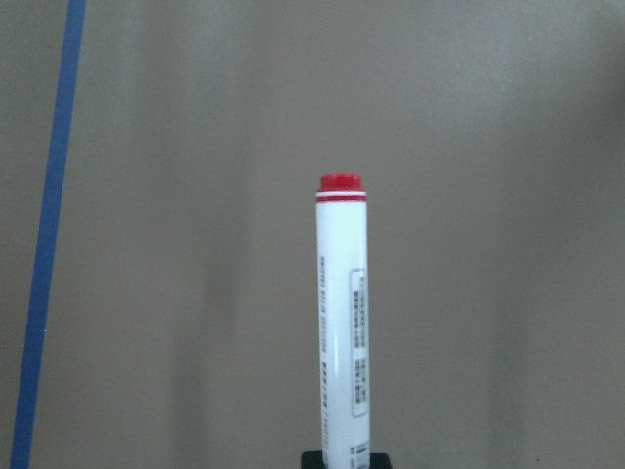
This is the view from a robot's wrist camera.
Is the marker @ (x=342, y=323) at less than 6.2 cm from the camera? Yes or no?
Answer: No
Is the point at (x=61, y=153) at less than 10 cm from the camera? Yes or no?
Answer: No
Is the point at (x=610, y=162) at less than 50 cm from the camera? Yes or no?
Answer: Yes
